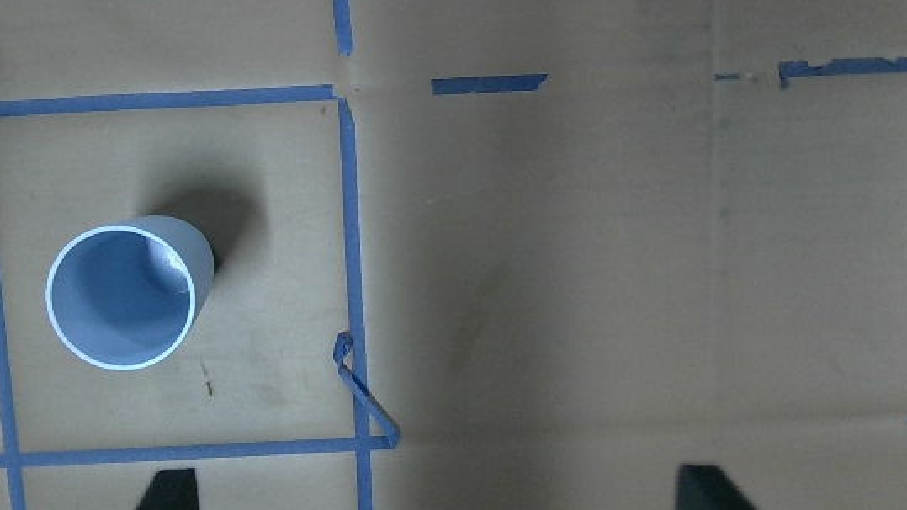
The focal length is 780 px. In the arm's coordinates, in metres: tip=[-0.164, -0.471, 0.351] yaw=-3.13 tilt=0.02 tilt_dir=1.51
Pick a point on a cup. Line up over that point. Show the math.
Cup: pixel (128, 285)
Going straight down, the gripper lands at: (401, 215)
Error right in the image: about -0.173 m
Error up in the image: about -0.040 m
Image right, in the arm's axes = (cos(yaw), sin(yaw)) = (cos(-3.13), sin(-3.13)) = (-1.000, -0.012)
Image up, in the arm's axes = (-sin(yaw), cos(yaw)) = (0.012, -1.000)
Move = error right * image right + error up * image up = -0.173 * (-1.000, -0.012) + (-0.040) * (0.012, -1.000) = (0.173, 0.042) m
Goal = tip + move = (-0.164, -0.471) + (0.173, 0.042) = (0.009, -0.429) m
Length of the move = sqrt(0.173^2 + 0.042^2) = 0.178 m
Lined up before the move (within 0.02 m)? 0.178 >= 0.02, so no
